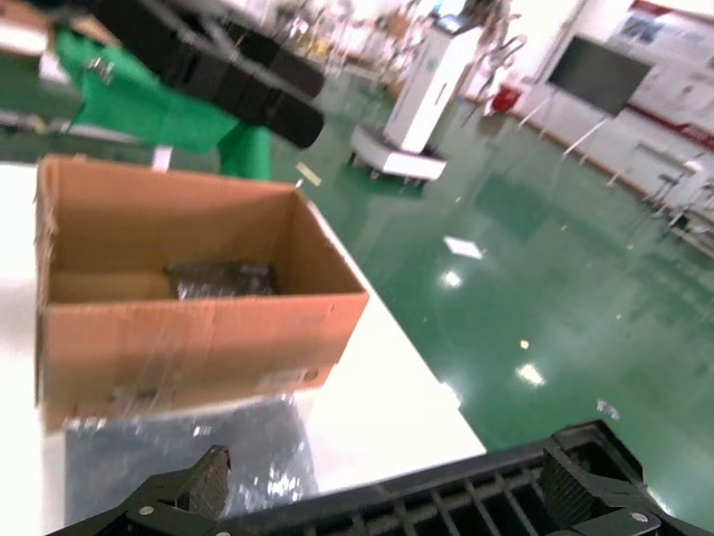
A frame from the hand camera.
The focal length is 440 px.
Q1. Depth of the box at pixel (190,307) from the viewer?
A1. 0.38 meters.

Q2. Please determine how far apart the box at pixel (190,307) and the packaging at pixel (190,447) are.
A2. 0.17 meters.

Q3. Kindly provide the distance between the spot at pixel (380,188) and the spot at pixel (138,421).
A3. 2.88 meters.

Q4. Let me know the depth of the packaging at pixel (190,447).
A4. 0.45 meters.

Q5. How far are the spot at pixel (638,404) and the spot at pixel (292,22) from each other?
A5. 5.32 meters.

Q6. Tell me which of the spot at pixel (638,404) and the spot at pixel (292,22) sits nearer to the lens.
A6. The spot at pixel (638,404).

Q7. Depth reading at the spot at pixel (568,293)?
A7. 2.93 meters.

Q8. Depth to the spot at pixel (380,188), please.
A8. 3.20 meters.

